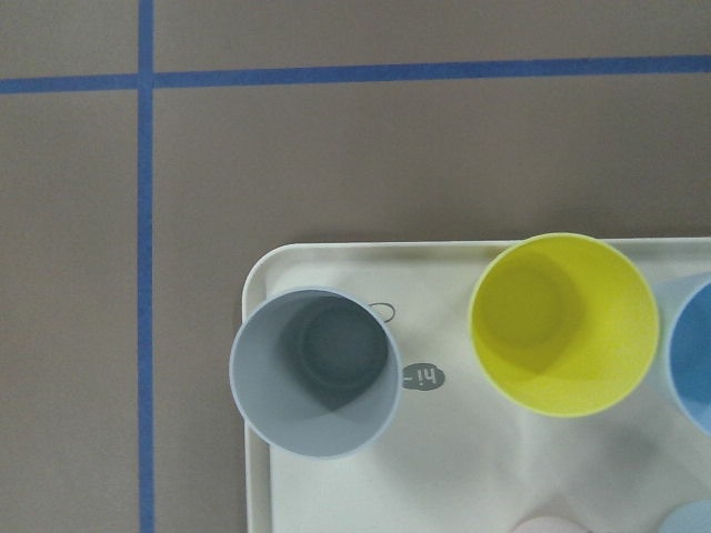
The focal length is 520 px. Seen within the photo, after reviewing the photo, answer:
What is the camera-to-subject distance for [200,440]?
323mm

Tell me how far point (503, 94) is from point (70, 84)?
271 millimetres

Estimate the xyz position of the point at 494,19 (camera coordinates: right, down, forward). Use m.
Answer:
(0.081, -0.145, 0.299)

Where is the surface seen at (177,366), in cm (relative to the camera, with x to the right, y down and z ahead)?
(-11.2, 6.1, 32.4)

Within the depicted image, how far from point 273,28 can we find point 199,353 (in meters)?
0.21

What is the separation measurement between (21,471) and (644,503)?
38.6cm

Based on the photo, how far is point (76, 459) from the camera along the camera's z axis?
33.2 centimetres

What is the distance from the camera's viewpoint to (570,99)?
11.61 inches

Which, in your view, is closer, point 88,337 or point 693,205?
point 693,205

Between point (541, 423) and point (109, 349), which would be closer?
point (541, 423)

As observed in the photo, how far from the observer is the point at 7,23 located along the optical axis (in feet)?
1.10

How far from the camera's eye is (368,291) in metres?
0.31

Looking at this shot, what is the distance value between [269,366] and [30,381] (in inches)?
7.18

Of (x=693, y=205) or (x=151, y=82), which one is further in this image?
(x=151, y=82)

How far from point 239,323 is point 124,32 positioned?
0.650 feet

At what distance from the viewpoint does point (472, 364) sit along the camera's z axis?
302 millimetres

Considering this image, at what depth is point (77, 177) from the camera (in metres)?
0.33

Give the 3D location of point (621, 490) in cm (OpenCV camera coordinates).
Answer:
(15.1, 12.6, 29.3)

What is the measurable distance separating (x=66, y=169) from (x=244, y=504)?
0.792ft

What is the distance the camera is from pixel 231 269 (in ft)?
1.05

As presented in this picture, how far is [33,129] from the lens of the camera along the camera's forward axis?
33.4cm
